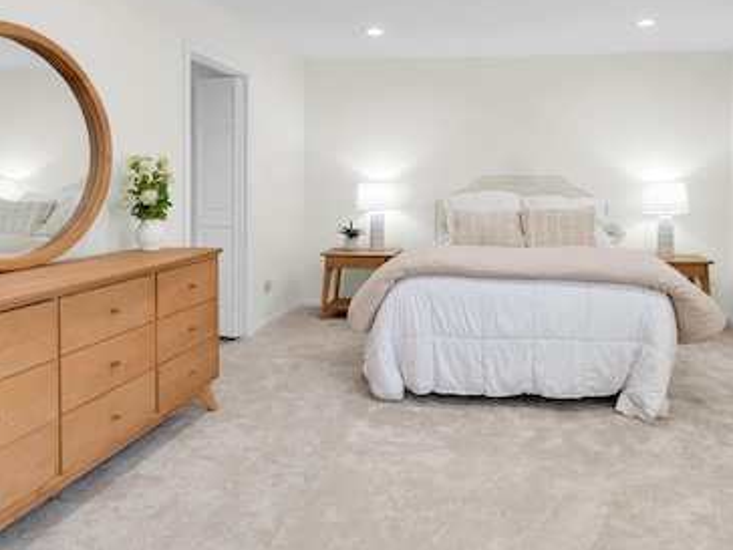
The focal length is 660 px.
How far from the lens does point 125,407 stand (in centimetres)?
255

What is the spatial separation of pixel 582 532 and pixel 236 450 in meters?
1.43

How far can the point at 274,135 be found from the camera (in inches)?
211

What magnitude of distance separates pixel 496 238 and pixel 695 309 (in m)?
1.88

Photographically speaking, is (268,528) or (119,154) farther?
(119,154)

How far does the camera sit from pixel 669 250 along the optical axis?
5176mm

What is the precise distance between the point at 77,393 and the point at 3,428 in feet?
1.08

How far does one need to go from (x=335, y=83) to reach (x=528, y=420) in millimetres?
3886

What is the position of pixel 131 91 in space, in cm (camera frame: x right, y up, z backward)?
(-117, 92, -341)

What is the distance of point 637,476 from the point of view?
2.44 metres

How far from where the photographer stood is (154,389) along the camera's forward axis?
2.74 meters

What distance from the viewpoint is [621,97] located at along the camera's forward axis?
5.45 meters

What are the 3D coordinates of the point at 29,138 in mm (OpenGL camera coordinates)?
(-1300, 531, -2674)

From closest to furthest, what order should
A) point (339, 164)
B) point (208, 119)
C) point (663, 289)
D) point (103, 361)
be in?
1. point (103, 361)
2. point (663, 289)
3. point (208, 119)
4. point (339, 164)

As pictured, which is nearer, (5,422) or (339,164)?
(5,422)

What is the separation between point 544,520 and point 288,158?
13.8ft

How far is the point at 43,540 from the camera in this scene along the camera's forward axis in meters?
2.11

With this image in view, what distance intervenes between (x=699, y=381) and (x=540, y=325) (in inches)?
45.8

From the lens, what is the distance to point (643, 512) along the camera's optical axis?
2153mm

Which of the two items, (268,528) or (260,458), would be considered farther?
(260,458)

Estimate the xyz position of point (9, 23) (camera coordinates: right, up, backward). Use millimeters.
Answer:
(-1300, 922, -2529)

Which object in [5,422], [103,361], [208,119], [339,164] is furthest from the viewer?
[339,164]

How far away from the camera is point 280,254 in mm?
5607
